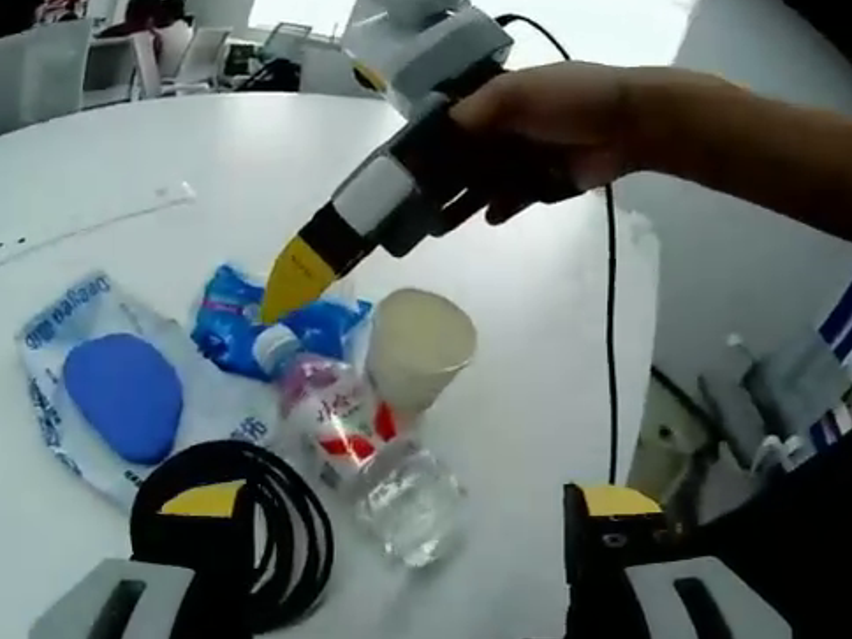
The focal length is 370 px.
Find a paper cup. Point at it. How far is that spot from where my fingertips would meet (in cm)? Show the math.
Where the fingertips would meet: pixel (418, 456), depth ≈ 12.4 cm
Paper cup: pixel (421, 338), depth ≈ 22.9 cm
Forward = object depth − fingertip depth = 22.9 − 12.4 = 10.5 cm
Right of the fingertips ≈ 0.0 cm
Down from the fingertips ≈ -3.4 cm
Straight-line distance = √(forward² + right² + down²) = √(10.5² + 0.0² + (-3.4)²) = 11.0 cm
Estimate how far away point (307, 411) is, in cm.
20.0
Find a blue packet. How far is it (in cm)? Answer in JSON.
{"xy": [226, 330], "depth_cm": 25.0}
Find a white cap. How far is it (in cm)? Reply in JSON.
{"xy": [277, 344], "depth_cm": 23.9}
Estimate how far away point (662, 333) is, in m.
1.823
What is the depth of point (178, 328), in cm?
23.1
